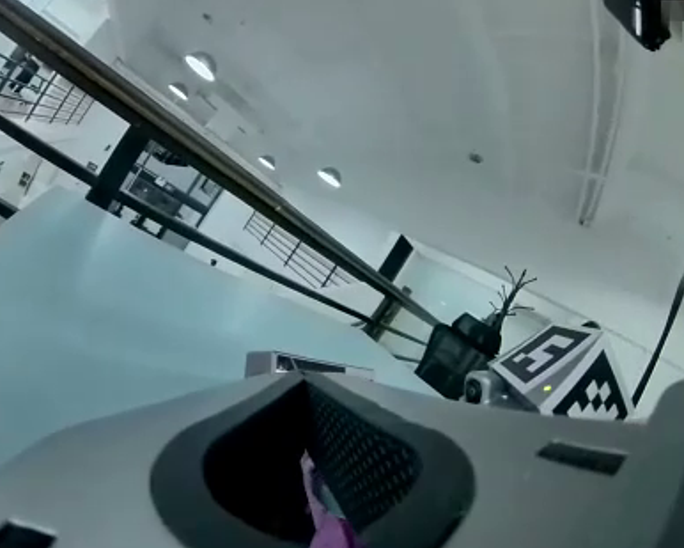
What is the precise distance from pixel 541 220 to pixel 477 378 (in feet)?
15.88

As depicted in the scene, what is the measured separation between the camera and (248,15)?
235.8cm

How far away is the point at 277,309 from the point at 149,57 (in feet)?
20.19

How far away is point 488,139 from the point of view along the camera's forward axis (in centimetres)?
293.5

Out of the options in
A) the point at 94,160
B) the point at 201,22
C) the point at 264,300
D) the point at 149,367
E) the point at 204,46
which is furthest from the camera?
the point at 94,160

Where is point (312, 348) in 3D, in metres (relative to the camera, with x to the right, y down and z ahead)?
(-0.064, 0.171, 0.605)

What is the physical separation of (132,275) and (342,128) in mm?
4308

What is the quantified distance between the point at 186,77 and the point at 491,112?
5.36m

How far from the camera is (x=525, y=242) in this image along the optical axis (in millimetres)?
4205

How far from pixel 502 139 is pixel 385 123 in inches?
62.74

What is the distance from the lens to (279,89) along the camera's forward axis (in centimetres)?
362.0

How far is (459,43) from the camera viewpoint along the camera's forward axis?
6.561 feet

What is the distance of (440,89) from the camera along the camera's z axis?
2599mm

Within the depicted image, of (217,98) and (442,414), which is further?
(217,98)

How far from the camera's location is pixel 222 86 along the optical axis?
12.981ft

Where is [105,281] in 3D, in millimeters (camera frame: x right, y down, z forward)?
(-304, 19, 272)

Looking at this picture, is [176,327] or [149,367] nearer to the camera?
[149,367]

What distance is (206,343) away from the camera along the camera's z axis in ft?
1.11

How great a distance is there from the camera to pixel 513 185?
11.252 feet

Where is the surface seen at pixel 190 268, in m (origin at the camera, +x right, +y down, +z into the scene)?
(-0.331, -0.005, 0.532)

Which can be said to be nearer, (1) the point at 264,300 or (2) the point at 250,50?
(1) the point at 264,300

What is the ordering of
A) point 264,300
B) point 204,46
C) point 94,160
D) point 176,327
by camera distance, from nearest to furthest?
point 176,327
point 264,300
point 204,46
point 94,160

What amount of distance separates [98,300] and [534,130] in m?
3.75
